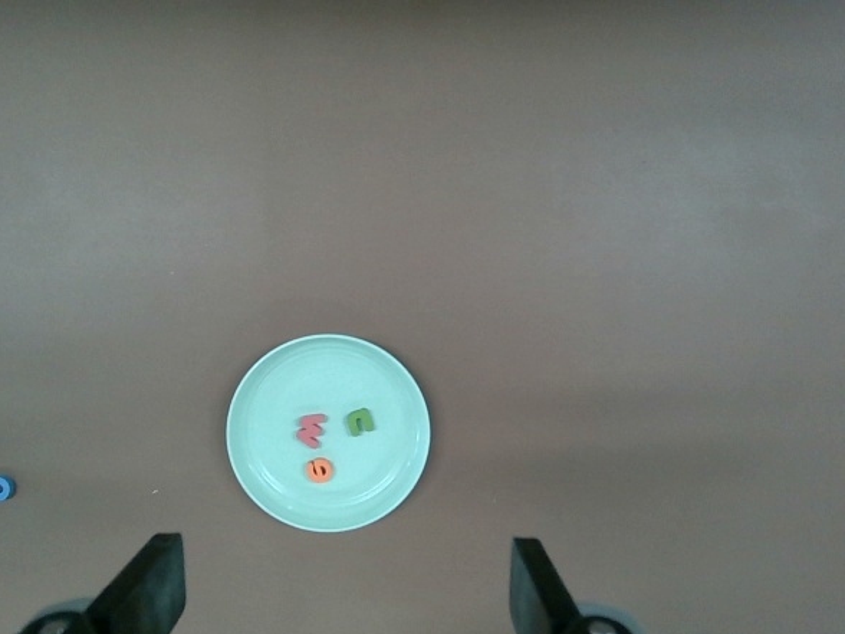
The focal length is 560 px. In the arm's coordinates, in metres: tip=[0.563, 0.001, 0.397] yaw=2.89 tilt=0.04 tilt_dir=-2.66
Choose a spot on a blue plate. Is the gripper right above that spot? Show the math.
Blue plate: pixel (342, 380)
Spot straight below the gripper: (362, 372)
Gap right in the image ≈ -0.020 m
Gap up in the image ≈ -0.007 m
Image right, in the arm's axes = (cos(yaw), sin(yaw)) = (cos(2.89), sin(2.89)) = (-0.969, 0.249)
Image up, in the arm's axes = (-sin(yaw), cos(yaw)) = (-0.249, -0.969)
Move = gap right × image right + gap up × image up = -0.020 × (-0.969, 0.249) + (-0.007) × (-0.249, -0.969) = (0.021, 0.002) m
New position = tip + move = (0.563, 0.001) + (0.021, 0.002) = (0.584, 0.003) m
Length of the move = √(0.021² + 0.002²) = 0.021 m
Lined up (within 0.02 m)? 0.021 ≥ 0.02, so no
